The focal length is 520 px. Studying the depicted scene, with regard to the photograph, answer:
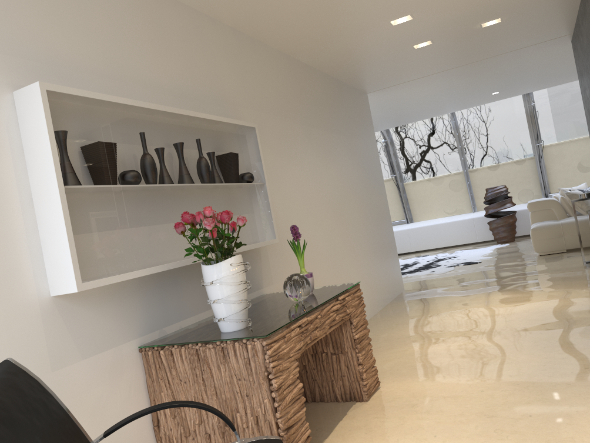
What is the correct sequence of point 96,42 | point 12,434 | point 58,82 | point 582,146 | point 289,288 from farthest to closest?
1. point 582,146
2. point 289,288
3. point 96,42
4. point 58,82
5. point 12,434

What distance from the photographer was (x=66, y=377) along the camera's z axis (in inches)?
90.8

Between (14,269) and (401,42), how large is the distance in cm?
453

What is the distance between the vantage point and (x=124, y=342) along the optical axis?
2.64 metres

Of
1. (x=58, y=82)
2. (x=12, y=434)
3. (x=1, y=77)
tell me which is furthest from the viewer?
(x=58, y=82)

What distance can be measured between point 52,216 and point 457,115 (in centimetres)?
1091

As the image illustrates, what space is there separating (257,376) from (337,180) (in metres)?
3.67

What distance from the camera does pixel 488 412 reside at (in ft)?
9.52

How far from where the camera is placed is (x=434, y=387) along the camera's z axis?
344 cm

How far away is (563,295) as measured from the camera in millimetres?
5358

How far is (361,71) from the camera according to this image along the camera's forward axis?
20.7 feet

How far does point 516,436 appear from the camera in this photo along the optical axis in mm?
2570

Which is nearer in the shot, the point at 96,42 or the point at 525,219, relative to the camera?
the point at 96,42

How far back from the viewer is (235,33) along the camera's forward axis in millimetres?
4274

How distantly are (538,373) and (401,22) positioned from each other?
129 inches

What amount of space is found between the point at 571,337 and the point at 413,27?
3.14 meters

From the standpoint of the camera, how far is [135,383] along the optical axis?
8.73 feet

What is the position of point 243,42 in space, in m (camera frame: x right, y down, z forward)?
(-0.43, -1.50, 4.37)

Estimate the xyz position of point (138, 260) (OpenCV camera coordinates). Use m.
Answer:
(-0.78, 0.20, 2.59)

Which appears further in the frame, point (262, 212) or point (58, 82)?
point (262, 212)

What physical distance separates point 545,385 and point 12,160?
3.12 metres

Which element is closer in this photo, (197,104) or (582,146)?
(197,104)

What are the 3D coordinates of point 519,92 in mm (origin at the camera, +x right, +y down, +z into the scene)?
(4279, -2450, 9938)
